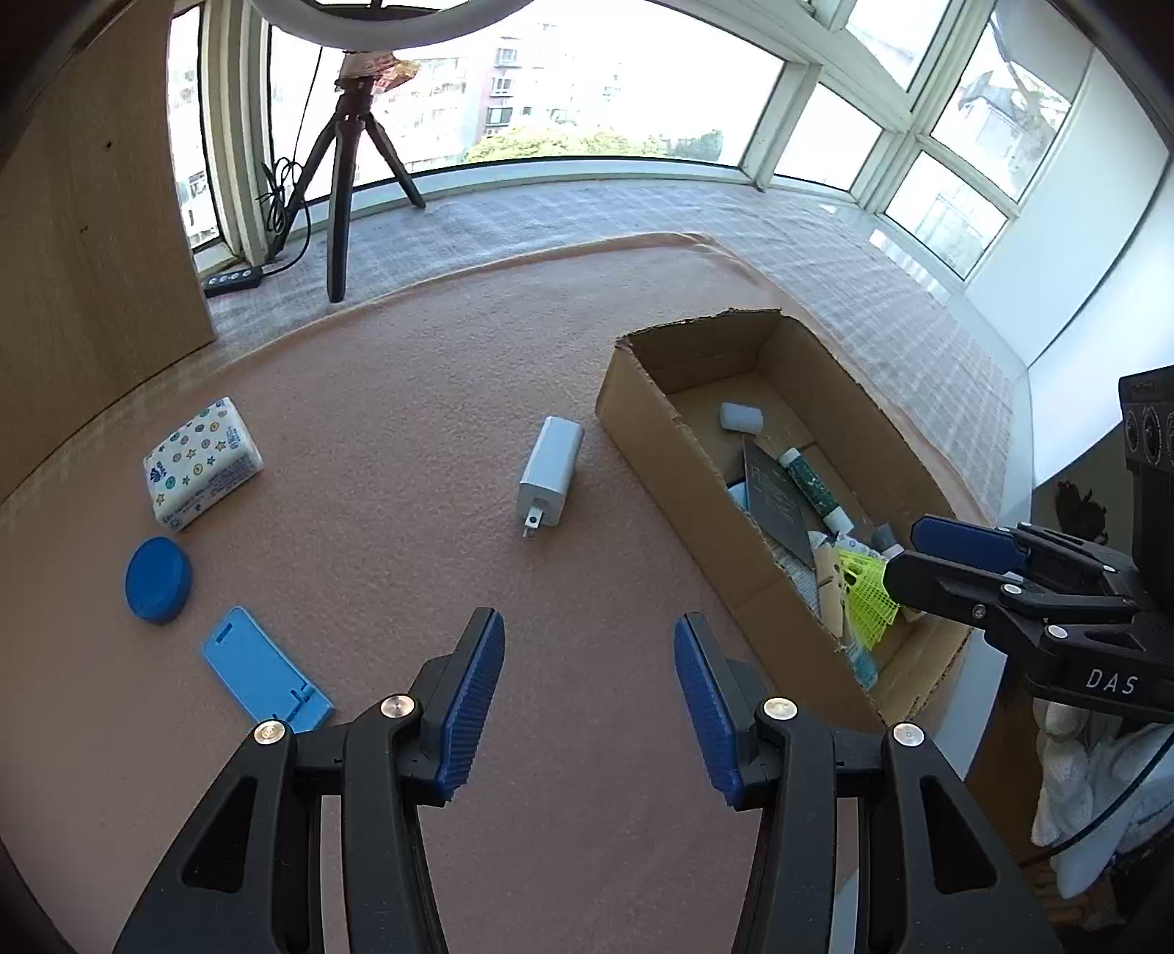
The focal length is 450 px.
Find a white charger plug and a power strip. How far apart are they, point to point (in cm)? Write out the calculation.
White charger plug: at (544, 485), depth: about 21.7 cm
Power strip: at (238, 279), depth: about 28.8 cm
Gap across the image: about 36.5 cm
Depth gap = 28.8 - 21.7 = 7.1 cm
Distance = sqrt(gap across the image^2 + depth gap^2) = sqrt(36.5^2 + 7.1^2) = 37.2 cm
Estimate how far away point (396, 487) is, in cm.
23.6
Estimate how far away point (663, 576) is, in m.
0.245
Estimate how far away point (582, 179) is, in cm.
52.7
